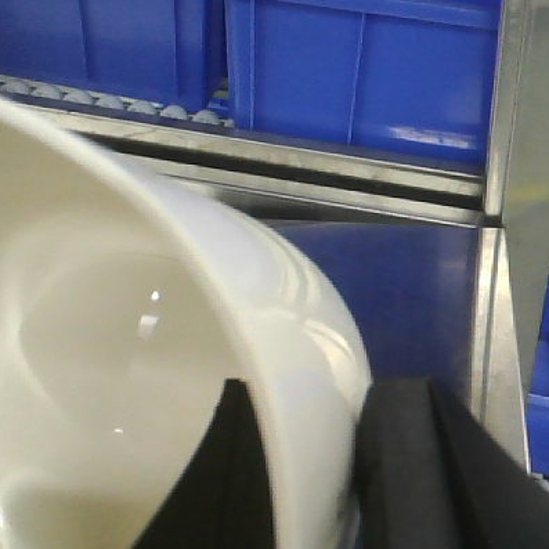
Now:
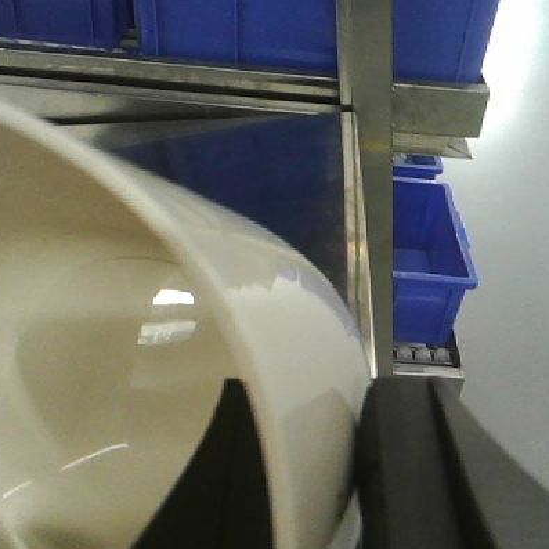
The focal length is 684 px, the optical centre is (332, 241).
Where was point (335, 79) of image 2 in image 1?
[479, 176]
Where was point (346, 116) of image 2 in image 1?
[489, 234]
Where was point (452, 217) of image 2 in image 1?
out of view
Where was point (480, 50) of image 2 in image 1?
out of view
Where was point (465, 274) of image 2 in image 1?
out of view
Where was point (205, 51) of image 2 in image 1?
[311, 127]
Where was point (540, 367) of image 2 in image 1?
out of view
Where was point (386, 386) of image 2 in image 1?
on the gripper
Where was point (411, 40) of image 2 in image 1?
out of view
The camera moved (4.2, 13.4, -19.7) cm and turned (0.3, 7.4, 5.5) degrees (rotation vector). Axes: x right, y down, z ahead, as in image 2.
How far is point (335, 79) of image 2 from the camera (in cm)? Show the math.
Match in image 1: (479, 176)
Lens distortion: small
Corrected for the turn = (479, 176) rotated by (-0.3, -7.4, -5.5) degrees = (382, 171)
Disparity in y = 171 − 79 = 92 px
Pixels from centre = 171 − 241 = -70 px
Depth = (focal length × move down − pixels from centre × move ahead) ÷ disparity = (684 × 13.4 − (-70) × (-19.7)) ÷ 92 = (9165.6 − 1379) ÷ 92 = 7786.6 ÷ 92 = 84.6 cm
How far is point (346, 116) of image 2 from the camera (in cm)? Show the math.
Match in image 1: (489, 234)
Lens distortion: small
Corrected for the turn = (489, 234) rotated by (-0.3, -7.4, -5.5) degrees = (397, 227)
Disparity in y = 227 − 116 = 111 px
Pixels from centre = 227 − 241 = -14 px
Depth = (focal length × move down − pixels from centre × move ahead) ÷ disparity = (684 × 13.4 − (-14) × (-19.7)) ÷ 111 = (9165.6 − 275.8) ÷ 111 = 8889.8 ÷ 111 = 80.1 cm
